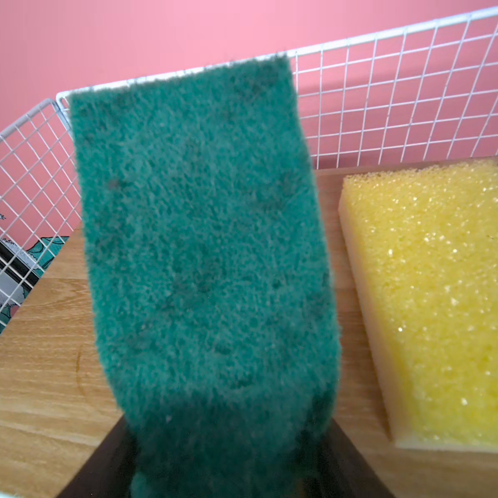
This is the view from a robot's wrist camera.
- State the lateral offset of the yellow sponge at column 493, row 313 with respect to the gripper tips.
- right by 9 cm
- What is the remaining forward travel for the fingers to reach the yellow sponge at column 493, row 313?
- approx. 1 cm
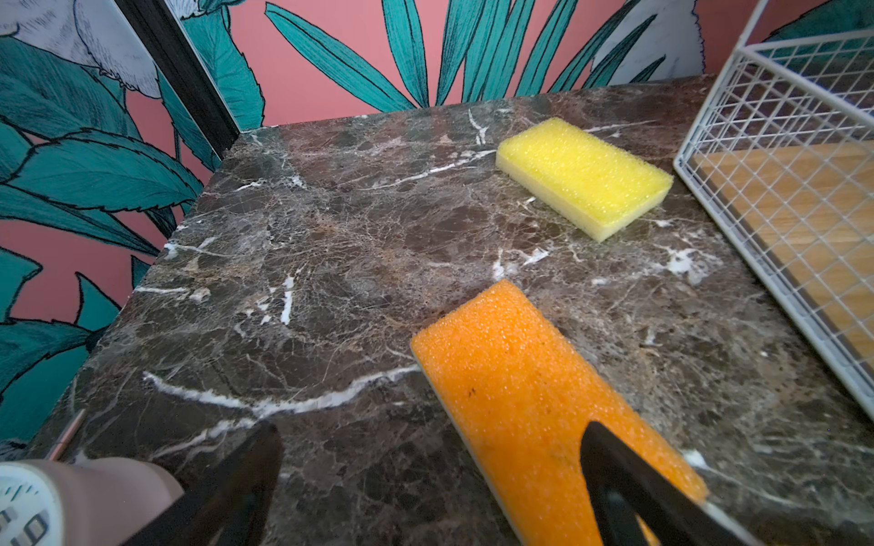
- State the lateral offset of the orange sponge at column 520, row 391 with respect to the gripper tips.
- right by 4 cm
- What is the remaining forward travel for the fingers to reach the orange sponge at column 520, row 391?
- approx. 4 cm
